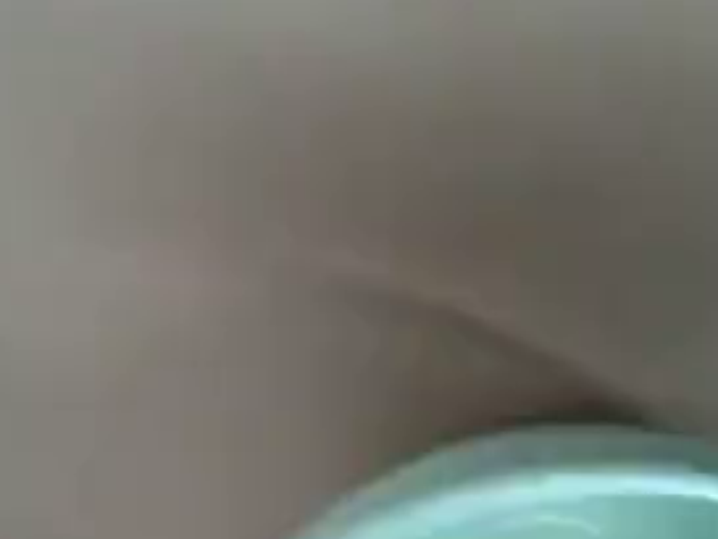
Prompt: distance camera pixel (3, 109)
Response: 17.1 cm

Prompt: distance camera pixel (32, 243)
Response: 17.6 cm

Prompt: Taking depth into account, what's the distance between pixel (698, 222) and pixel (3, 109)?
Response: 11.4 cm

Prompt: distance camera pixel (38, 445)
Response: 18.3 cm

